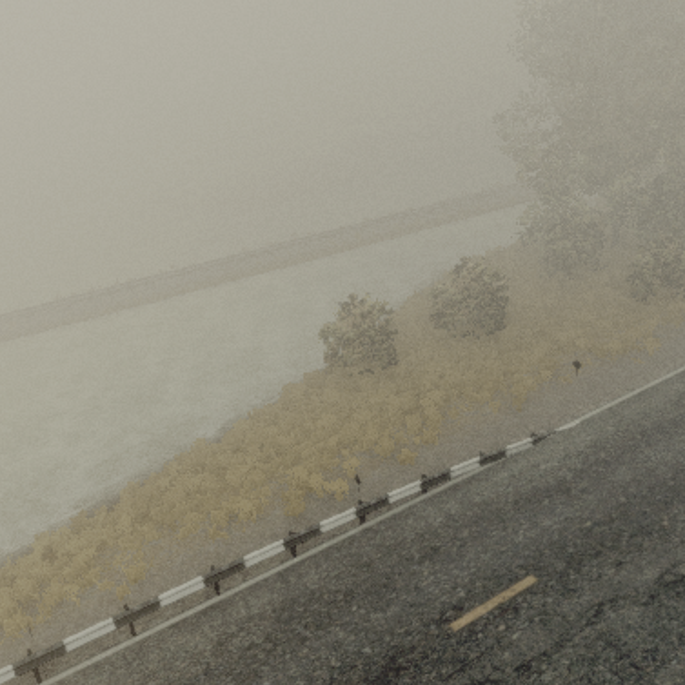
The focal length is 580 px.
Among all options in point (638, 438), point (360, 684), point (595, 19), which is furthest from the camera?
point (595, 19)

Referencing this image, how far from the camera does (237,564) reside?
522 inches

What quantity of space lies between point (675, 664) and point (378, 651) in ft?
16.5

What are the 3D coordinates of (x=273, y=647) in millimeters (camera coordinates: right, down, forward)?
(-1467, 6092, 11980)

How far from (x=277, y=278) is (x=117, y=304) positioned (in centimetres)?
1136

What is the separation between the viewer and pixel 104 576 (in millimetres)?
14546

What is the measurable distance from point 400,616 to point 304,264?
3377 centimetres

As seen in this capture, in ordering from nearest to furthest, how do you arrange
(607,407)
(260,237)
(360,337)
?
(607,407), (360,337), (260,237)

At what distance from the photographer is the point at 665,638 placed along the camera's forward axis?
11707mm

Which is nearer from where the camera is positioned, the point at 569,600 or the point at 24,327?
the point at 569,600

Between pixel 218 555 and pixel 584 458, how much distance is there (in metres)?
10.1

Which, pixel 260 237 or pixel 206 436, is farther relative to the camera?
pixel 260 237

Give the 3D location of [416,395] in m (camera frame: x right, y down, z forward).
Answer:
(2.57, 1.87, 21.98)

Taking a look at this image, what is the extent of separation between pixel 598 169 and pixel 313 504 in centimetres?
2788

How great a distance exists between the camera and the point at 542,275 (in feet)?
105

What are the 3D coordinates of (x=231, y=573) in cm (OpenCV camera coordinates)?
(-258, 519, 1326)

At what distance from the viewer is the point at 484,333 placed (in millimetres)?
25950

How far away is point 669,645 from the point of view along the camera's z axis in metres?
11.6

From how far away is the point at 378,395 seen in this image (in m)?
21.7

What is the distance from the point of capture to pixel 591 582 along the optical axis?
42.5ft

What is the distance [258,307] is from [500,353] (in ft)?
53.5

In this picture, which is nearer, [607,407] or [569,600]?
[569,600]
